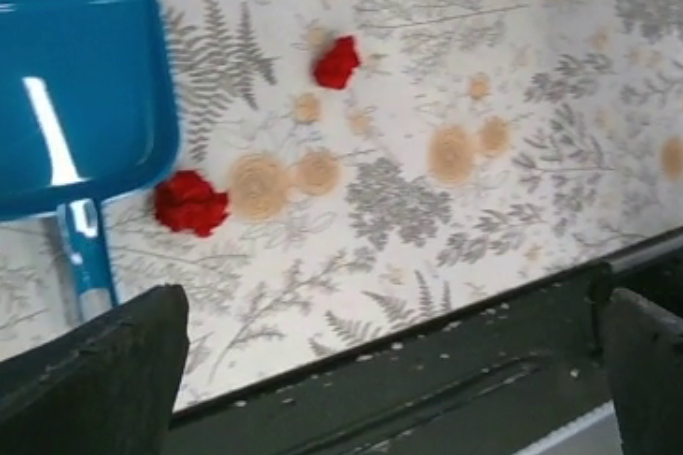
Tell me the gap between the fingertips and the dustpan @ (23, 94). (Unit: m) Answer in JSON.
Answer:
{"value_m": 0.276}
